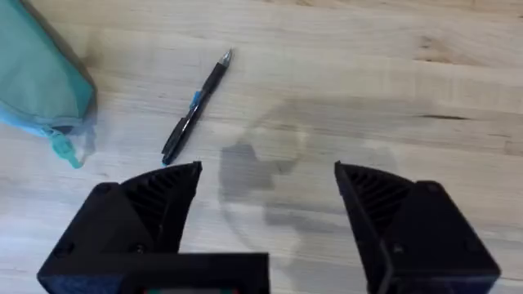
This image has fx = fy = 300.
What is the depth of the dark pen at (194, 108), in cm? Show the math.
Actual size ≈ 14.3 cm
Edge pixels: (163, 164), (227, 51)
Size in the image = √((227 - 163)² + (164 - 51)²) = 130 px
Distance from the camera = focal length · actual size / size in the image = 300 · 14.3 / 130 = 33.0 cm
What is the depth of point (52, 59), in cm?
30.0
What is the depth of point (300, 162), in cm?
33.6
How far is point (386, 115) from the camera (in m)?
0.329
